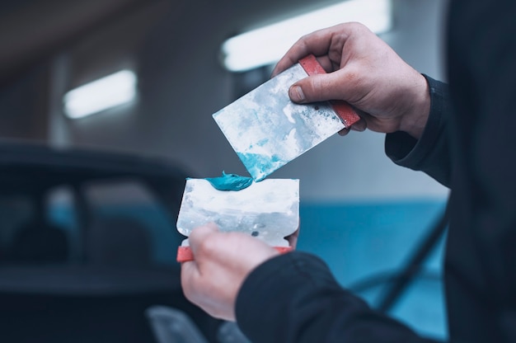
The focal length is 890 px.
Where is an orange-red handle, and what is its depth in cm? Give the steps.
Position in the image: (189, 256)
Opposite edges: (177, 255), (291, 249)
Size in the image = sqrt((291 - 177)**2 + (255 - 249)**2) = 114 px
Real size ~ 9.0 cm
Distance = focal length * real size / size in the image = 890 * 9.0 / 114 = 70.3 cm
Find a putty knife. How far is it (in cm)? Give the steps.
Position in the image: (280, 121)
Opposite edges: (229, 143), (343, 101)
Size in the image = sqrt((343 - 229)**2 + (143 - 101)**2) = 121 px
Real size ~ 10.6 cm
Distance = focal length * real size / size in the image = 890 * 10.6 / 121 = 78.0 cm
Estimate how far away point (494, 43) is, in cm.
59.6
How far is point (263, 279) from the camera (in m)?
0.621
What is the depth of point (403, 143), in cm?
88.0
